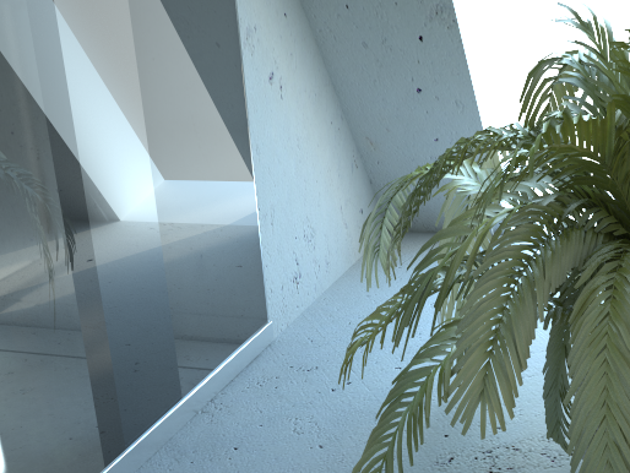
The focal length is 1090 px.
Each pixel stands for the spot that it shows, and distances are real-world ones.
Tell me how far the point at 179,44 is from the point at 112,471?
925mm

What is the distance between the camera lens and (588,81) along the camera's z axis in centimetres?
192

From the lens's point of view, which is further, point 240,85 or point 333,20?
point 333,20

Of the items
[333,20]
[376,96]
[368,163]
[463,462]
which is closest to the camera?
[463,462]

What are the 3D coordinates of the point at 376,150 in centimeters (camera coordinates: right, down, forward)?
(19, -27, 345)

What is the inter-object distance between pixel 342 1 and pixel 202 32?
1.96 ft

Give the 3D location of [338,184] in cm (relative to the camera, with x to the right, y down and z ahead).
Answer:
(7, -16, 333)

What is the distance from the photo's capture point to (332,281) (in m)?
3.31

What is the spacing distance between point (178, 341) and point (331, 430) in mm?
398

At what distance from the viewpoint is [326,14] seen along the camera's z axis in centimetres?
302

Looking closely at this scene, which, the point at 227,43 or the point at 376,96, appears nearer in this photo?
the point at 227,43

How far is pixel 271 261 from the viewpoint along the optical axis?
9.47 feet

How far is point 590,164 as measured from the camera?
1.82 metres

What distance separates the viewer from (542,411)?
239cm

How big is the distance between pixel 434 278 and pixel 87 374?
0.73 meters

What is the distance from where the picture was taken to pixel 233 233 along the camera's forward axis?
2.67 meters

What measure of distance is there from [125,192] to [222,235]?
445 millimetres

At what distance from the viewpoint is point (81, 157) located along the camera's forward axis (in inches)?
81.2

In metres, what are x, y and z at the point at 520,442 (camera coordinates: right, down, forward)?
(0.43, 0.43, 2.26)

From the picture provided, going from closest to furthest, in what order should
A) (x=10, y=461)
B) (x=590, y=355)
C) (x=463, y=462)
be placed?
(x=590, y=355)
(x=10, y=461)
(x=463, y=462)

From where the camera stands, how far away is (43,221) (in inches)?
77.1

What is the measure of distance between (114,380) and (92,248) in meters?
0.28

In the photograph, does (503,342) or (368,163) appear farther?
(368,163)
